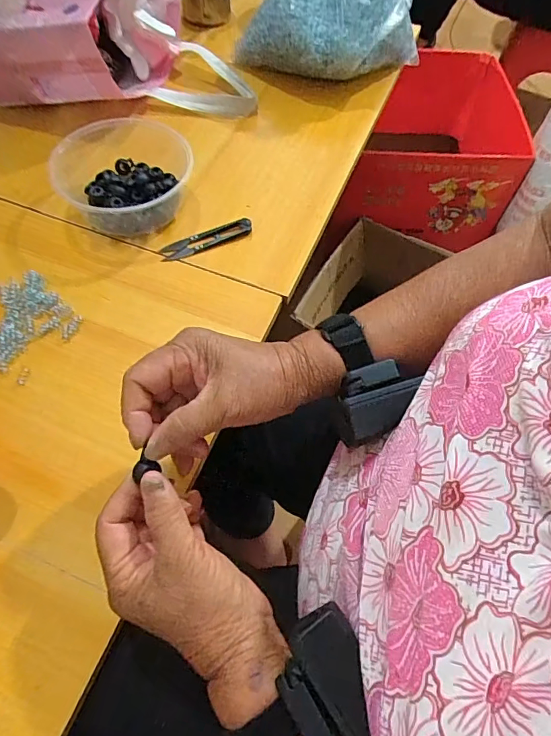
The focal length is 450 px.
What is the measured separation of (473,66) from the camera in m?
1.027

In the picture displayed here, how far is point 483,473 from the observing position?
186 mm

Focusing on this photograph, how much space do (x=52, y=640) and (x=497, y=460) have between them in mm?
315

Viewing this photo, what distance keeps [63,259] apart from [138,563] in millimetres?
334

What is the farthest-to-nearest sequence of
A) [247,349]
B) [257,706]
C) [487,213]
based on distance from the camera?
[487,213]
[247,349]
[257,706]

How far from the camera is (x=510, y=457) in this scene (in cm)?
18.4

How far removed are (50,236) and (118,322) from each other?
141mm

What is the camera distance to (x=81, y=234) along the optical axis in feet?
1.604

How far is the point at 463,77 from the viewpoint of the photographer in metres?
1.048

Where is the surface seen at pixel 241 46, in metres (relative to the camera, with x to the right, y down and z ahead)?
(-0.048, -0.444, 0.628)

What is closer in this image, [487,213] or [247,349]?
[247,349]

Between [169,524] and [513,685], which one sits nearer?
[513,685]

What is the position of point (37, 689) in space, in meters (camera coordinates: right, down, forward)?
(-0.157, 0.212, 0.300)

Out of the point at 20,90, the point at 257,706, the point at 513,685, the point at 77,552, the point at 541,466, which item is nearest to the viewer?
the point at 513,685

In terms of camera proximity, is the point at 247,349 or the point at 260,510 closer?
the point at 247,349

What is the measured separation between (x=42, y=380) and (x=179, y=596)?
0.247 m

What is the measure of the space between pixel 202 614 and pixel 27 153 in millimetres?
580

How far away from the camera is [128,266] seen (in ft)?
1.555

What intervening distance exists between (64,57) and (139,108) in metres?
0.100

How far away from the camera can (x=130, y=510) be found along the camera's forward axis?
28.7 centimetres

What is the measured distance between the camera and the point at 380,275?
99.1 cm

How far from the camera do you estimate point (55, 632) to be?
316mm

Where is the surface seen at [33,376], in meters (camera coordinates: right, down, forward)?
(-0.216, 0.007, 0.407)
